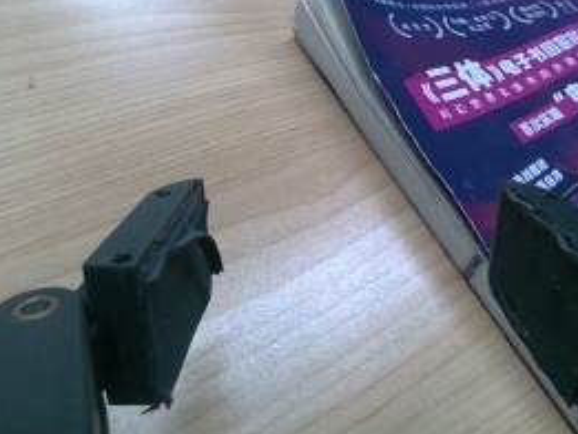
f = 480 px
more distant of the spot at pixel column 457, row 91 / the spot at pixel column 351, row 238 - The spot at pixel column 457, row 91
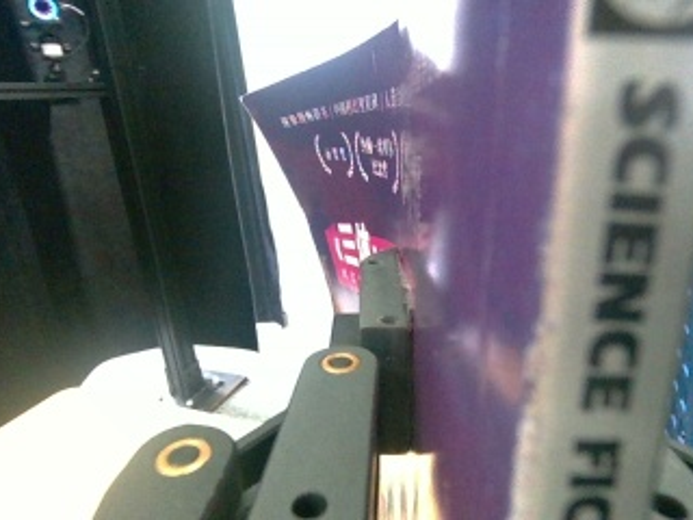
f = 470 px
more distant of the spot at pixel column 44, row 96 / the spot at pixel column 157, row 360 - The spot at pixel column 157, row 360
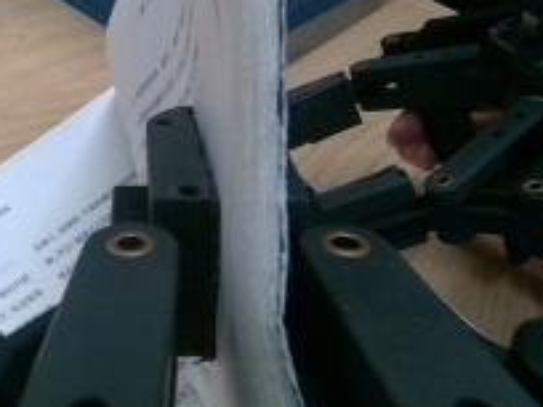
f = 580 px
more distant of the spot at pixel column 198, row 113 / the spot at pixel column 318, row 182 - The spot at pixel column 318, row 182
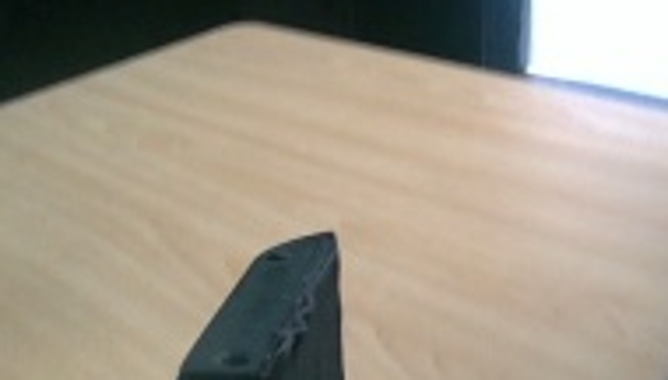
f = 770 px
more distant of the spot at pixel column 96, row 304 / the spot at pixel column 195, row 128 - The spot at pixel column 195, row 128
